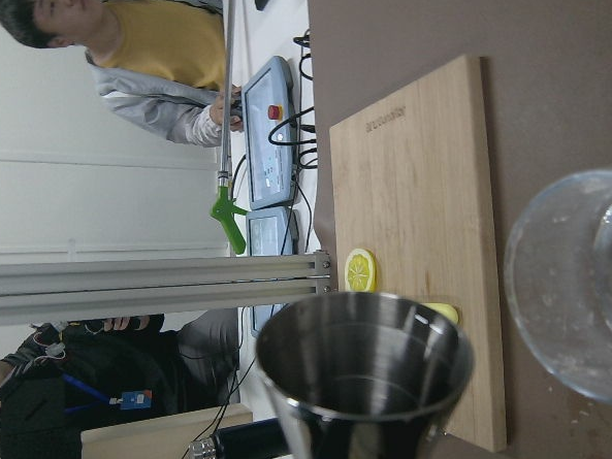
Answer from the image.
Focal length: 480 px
What distance is the surface at (477, 315) from the camera at? Answer: 0.397 metres
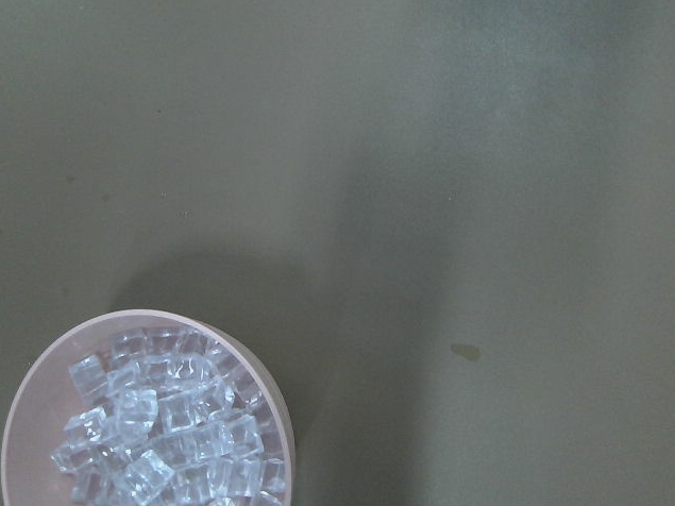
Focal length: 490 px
What distance is the surface at (588, 71) from the camera at? Answer: 0.364 metres
